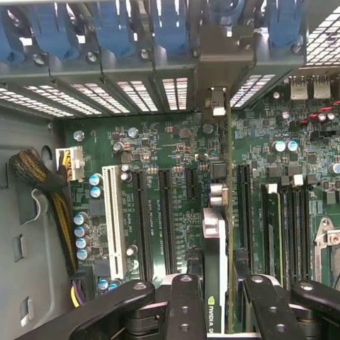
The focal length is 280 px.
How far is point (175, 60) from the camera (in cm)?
11.0
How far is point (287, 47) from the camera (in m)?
0.111
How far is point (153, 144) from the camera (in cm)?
22.0
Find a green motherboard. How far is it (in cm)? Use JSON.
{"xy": [158, 142], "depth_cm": 22.0}
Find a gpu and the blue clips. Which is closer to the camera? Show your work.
Gpu: at (214, 233), depth ~ 14.2 cm
Blue clips: at (168, 21), depth ~ 9.6 cm
Comparison: 9.6 < 14.2
Closer to the camera: blue clips
